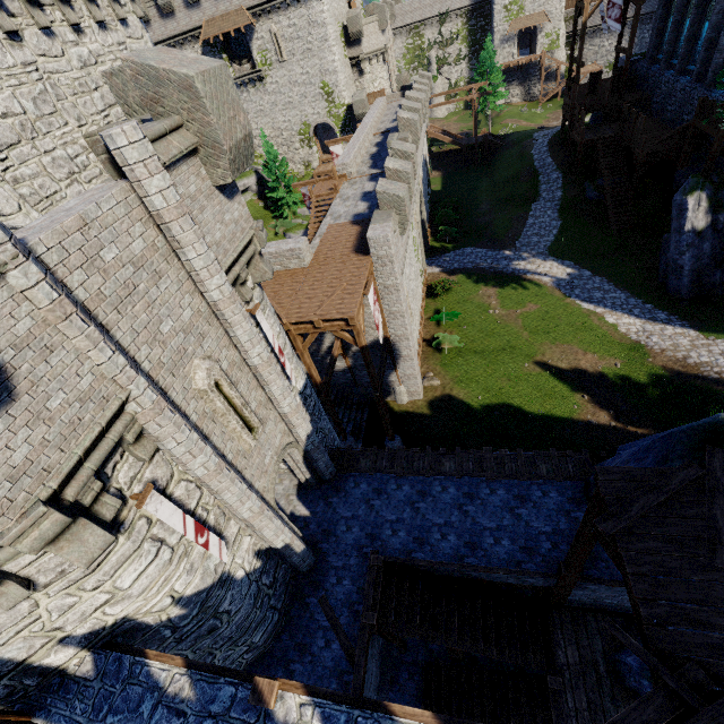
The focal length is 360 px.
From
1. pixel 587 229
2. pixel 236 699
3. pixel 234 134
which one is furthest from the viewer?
pixel 587 229

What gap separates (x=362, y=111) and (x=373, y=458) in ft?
123

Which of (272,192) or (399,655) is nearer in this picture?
(399,655)

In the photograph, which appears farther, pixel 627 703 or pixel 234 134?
pixel 627 703

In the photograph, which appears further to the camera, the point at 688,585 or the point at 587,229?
the point at 587,229

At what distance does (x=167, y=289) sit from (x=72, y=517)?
4.02 meters

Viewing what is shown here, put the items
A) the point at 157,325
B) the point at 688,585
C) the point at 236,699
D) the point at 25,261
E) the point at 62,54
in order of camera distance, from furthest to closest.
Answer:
the point at 62,54 > the point at 157,325 > the point at 236,699 > the point at 688,585 > the point at 25,261

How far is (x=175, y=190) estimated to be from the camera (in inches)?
251

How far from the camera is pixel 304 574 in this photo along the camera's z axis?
11.0 metres

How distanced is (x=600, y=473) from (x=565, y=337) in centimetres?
1941

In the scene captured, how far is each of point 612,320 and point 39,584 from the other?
91.7 feet

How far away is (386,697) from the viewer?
10.5 meters

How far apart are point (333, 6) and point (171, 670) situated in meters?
48.6

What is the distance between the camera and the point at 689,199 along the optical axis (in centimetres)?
2073

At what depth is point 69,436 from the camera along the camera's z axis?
4.59 meters

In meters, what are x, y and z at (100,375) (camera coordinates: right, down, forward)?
(-3.62, 0.18, 5.00)

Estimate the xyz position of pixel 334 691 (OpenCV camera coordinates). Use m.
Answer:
(-0.39, 4.65, 5.11)

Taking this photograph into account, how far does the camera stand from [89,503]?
4926 mm

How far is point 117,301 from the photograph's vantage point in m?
5.79

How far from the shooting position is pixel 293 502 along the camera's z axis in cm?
1281

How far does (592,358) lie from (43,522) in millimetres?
24586

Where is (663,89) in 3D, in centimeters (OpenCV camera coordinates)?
(2540, -2292, 3050)

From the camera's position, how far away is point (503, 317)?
25.8m
